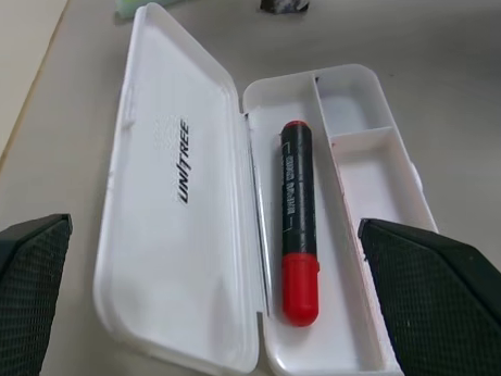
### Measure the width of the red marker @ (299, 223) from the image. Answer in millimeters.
16 mm.

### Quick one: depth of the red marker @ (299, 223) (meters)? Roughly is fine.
0.21 m.

